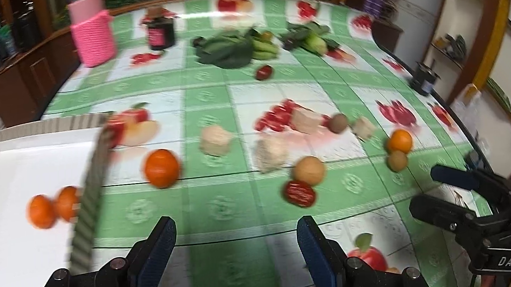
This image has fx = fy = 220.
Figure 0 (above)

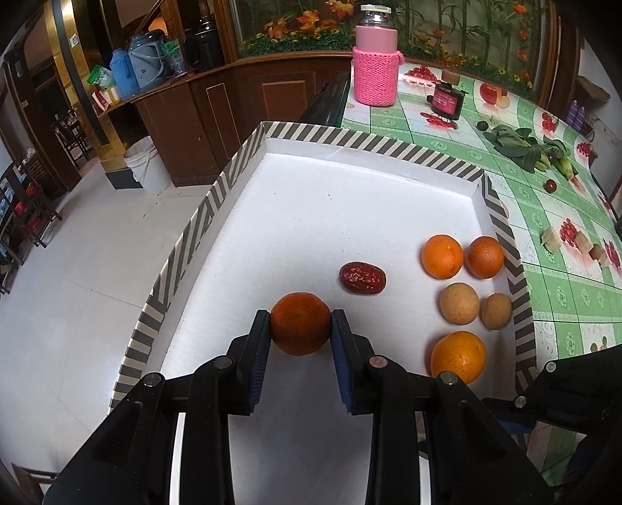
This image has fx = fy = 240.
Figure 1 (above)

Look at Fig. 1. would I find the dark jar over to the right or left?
right

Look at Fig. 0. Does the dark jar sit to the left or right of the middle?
left

